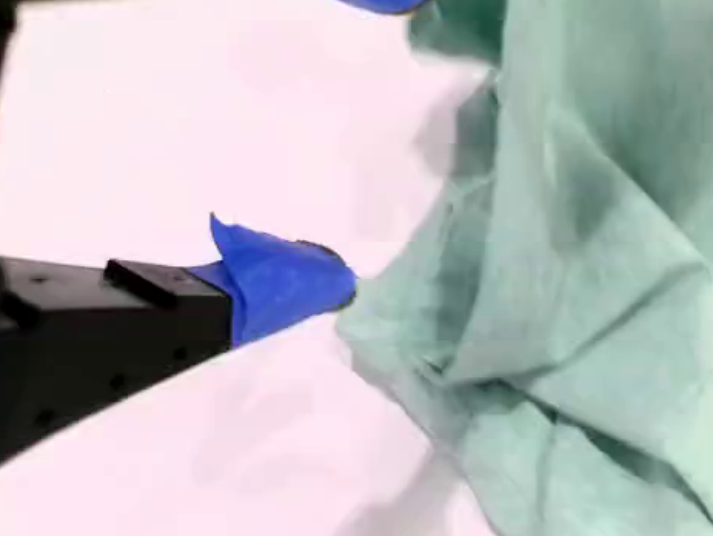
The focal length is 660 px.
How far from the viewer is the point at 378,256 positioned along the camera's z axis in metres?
0.26

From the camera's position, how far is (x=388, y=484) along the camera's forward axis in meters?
0.22

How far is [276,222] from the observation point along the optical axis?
0.990ft

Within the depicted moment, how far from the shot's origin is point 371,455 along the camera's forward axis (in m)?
0.23

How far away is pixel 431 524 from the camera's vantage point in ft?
0.67
